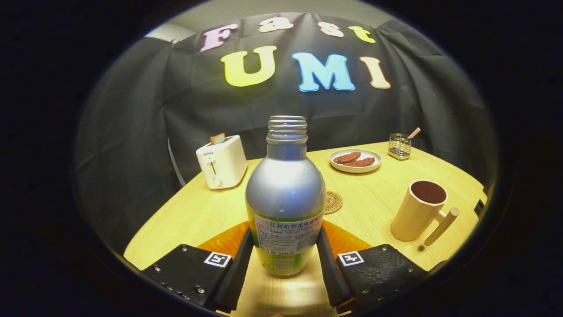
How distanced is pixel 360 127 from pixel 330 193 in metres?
0.604

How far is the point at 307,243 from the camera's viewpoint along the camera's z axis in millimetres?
102

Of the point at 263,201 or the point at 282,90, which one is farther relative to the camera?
the point at 282,90

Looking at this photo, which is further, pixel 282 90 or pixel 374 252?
pixel 282 90

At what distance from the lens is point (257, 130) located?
69.2 cm

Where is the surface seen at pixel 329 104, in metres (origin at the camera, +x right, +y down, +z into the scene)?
(0.229, -0.360, 0.673)

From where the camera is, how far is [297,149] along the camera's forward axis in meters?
0.093

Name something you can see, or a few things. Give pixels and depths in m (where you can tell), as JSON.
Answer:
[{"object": "bottle", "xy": [285, 193], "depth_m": 0.085}, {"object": "coaster", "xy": [333, 202], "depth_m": 0.306}, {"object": "cup", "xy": [420, 210]}, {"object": "table", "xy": [378, 207], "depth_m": 0.258}]

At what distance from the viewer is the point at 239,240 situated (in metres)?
0.098

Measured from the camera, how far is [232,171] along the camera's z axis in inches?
16.54

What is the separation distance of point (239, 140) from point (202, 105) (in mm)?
385

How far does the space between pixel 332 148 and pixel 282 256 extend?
2.383 ft

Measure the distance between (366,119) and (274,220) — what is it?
2.830 ft

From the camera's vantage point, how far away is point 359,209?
0.268 meters

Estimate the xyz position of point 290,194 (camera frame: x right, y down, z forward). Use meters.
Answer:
(0.003, 0.021, 0.085)

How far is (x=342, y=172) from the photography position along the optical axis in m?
0.437

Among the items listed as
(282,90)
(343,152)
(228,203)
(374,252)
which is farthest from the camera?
(282,90)

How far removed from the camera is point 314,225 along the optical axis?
3.81 inches
